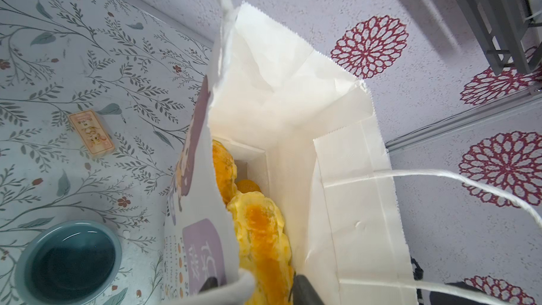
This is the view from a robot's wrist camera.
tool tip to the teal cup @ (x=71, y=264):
10 inches.
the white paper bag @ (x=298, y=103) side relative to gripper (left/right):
Right.
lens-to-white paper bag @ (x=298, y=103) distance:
7 inches.
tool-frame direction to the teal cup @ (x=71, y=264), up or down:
Down.
